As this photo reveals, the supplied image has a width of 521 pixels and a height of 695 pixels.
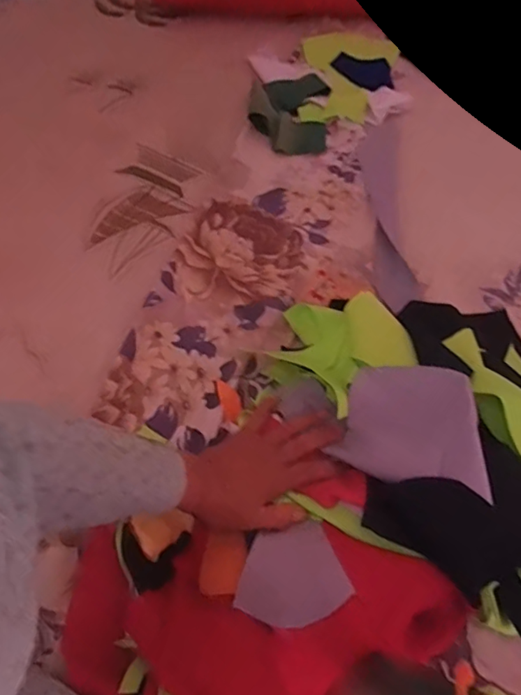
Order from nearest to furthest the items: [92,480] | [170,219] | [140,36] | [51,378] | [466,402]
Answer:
[92,480], [466,402], [51,378], [170,219], [140,36]

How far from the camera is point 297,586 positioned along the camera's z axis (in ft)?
1.511

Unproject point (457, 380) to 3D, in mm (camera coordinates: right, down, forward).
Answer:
(171, 28, 463)

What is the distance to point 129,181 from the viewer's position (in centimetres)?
73.0

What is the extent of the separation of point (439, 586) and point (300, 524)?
0.433ft

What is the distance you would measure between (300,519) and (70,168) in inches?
21.72

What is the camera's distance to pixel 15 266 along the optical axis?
26.09 inches

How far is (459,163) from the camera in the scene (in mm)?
805

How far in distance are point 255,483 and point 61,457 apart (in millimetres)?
191

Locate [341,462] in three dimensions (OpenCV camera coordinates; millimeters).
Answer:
(79, 111, 517)

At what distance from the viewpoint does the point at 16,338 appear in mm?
628

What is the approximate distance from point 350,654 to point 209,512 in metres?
0.165

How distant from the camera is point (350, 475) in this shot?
0.512 m

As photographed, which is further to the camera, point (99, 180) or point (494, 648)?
point (99, 180)

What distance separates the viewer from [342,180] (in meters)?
0.765

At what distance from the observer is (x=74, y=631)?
482mm

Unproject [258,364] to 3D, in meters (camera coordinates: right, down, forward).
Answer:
(-0.003, 0.020, 0.623)

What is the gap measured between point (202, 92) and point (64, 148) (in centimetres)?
22.7

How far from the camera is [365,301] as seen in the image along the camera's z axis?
1.906 feet

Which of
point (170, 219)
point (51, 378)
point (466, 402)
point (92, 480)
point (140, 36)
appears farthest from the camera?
point (140, 36)

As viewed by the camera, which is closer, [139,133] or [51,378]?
[51,378]

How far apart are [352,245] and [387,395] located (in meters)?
0.290
